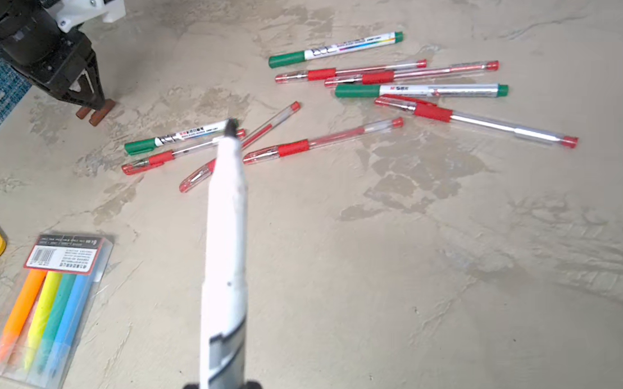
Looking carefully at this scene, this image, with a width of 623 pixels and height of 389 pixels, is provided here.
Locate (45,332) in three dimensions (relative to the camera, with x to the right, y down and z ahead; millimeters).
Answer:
(-244, 120, 304)

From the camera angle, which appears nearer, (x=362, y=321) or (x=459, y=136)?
(x=362, y=321)

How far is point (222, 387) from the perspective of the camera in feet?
0.256

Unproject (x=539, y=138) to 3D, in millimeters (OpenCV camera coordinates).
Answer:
(168, -41, 346)

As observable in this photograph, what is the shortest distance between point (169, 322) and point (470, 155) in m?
0.281

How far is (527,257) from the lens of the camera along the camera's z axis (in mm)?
301

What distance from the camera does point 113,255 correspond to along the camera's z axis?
0.351m

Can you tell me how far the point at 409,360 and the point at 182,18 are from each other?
0.521 meters

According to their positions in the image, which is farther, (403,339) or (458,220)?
(458,220)

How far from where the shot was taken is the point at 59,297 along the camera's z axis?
320 mm

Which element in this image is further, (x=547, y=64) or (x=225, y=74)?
(x=225, y=74)

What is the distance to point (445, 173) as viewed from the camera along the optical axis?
34.4cm

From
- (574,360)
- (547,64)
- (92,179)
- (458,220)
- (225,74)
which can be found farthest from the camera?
(225,74)

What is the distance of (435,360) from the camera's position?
0.898ft

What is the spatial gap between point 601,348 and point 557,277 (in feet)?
0.138

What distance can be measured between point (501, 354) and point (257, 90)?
318 millimetres

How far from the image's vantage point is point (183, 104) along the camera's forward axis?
1.472ft

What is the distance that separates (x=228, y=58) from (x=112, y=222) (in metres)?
0.243

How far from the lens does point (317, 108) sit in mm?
406

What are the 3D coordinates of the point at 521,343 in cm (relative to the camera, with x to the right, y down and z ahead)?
(12.4, 8.7, 27.4)

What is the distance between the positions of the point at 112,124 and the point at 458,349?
1.424 ft

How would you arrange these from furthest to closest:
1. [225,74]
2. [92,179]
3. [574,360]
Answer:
[225,74] > [92,179] > [574,360]

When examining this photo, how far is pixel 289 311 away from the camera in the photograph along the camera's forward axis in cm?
30.1
